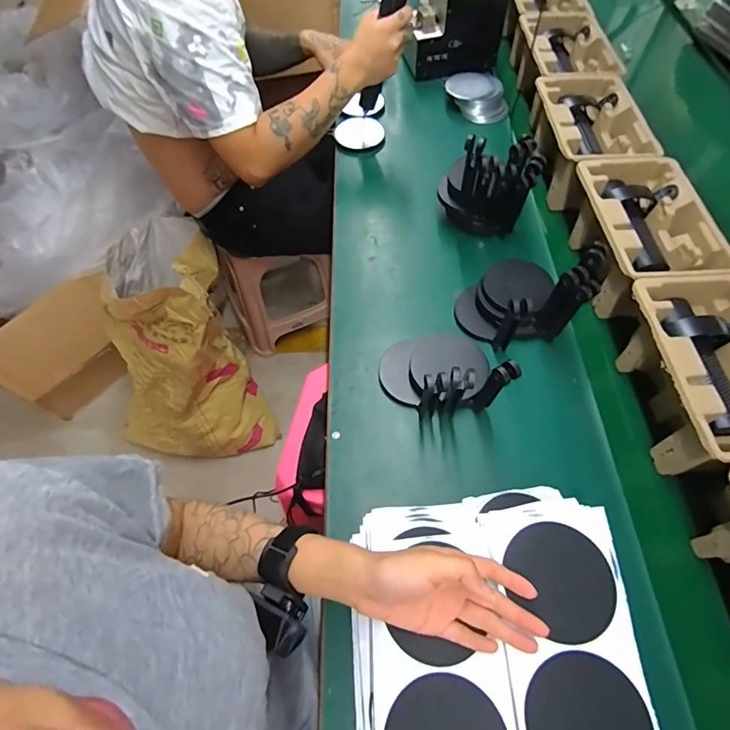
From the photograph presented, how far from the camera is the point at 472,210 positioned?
25.35 inches

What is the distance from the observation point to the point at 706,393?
43.8 cm

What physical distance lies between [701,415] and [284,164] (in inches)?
27.06

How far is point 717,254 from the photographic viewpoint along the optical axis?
542 mm

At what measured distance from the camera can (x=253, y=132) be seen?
0.671 meters

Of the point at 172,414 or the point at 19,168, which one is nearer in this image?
the point at 172,414

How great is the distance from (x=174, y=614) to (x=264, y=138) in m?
0.671

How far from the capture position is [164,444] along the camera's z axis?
3.799ft

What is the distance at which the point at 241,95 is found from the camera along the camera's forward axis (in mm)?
647

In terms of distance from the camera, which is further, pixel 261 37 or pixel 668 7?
pixel 668 7

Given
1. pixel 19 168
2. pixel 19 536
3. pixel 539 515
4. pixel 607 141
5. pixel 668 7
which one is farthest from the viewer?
pixel 19 168

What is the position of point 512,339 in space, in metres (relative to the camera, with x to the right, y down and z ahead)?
(0.206, -0.036, 0.583)

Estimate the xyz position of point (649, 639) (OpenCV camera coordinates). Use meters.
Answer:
(0.285, 0.275, 0.420)

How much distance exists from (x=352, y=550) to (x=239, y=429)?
90.7cm

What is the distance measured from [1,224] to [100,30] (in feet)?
2.403

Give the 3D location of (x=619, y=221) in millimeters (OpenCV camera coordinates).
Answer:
(339, -191, 557)

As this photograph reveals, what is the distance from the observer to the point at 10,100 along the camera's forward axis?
43.06 inches

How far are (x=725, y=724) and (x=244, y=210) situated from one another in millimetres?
1073

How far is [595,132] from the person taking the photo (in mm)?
707

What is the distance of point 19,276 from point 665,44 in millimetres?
1782

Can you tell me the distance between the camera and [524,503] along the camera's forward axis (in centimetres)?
42.9

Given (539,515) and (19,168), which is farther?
(19,168)

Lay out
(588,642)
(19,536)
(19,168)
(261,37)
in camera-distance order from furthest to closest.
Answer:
(19,168), (261,37), (588,642), (19,536)
